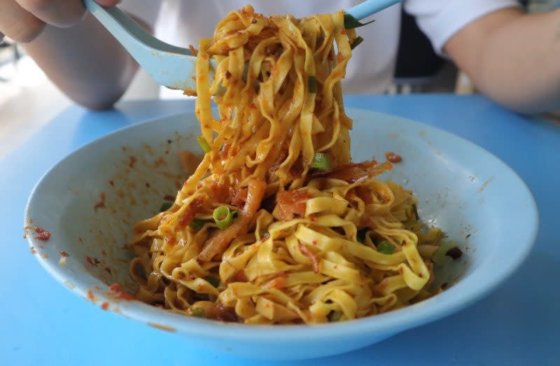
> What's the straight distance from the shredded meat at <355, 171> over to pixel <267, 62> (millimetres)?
approx. 60 mm
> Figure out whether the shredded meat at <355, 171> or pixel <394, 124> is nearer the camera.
the shredded meat at <355, 171>
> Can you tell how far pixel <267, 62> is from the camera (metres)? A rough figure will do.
approx. 0.27 m
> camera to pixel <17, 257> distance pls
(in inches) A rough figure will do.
approx. 12 in
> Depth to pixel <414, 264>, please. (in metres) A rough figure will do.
approx. 0.26 m
